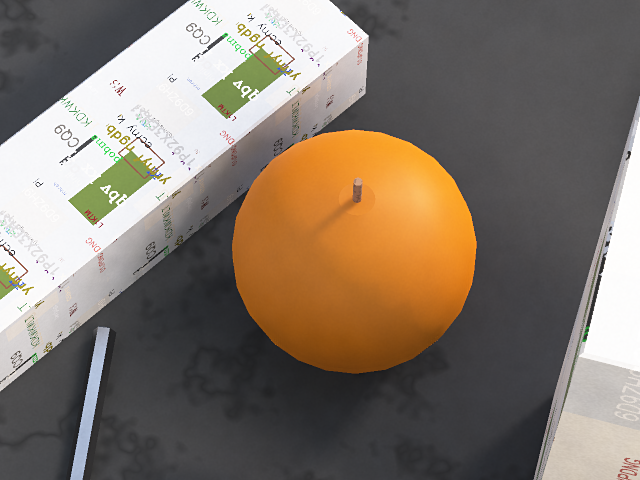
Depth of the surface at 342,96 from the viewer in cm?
66.7 cm.
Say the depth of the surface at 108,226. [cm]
I'd estimate 61.8 cm.
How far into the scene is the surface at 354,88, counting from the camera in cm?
The depth is 67.0 cm.
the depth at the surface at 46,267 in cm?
61.1 cm.
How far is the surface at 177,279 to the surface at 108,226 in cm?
~4.1 cm
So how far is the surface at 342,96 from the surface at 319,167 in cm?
It comes to 7.5 cm.
